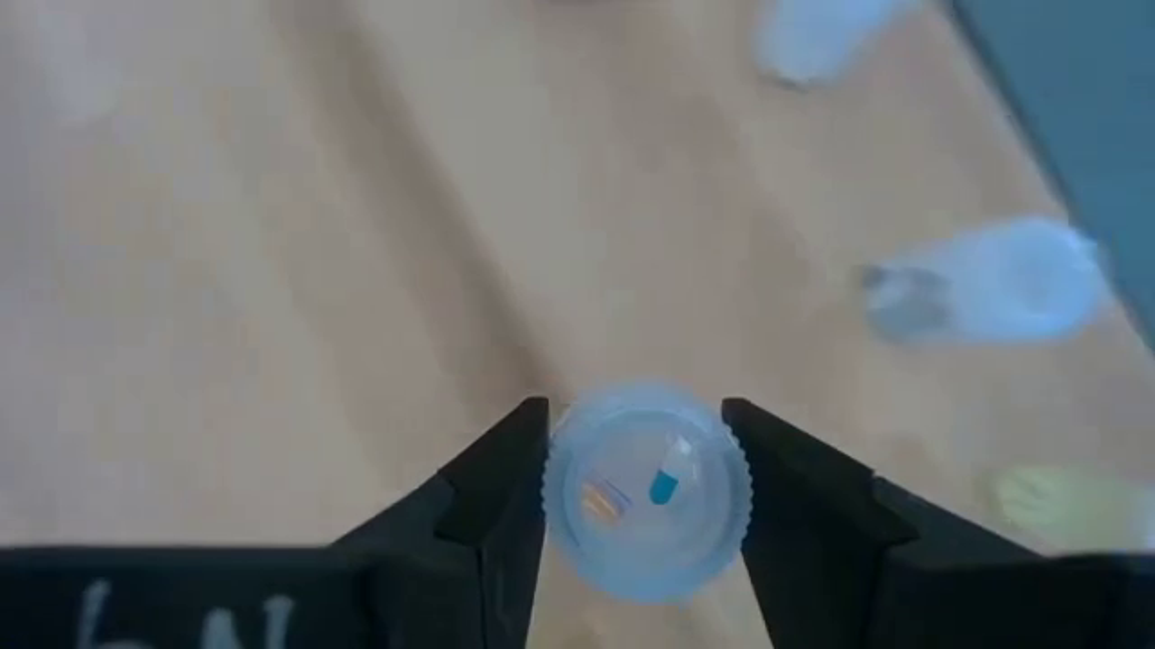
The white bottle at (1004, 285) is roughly 3.1 cm across.
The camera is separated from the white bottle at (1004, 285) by 15.1 cm.
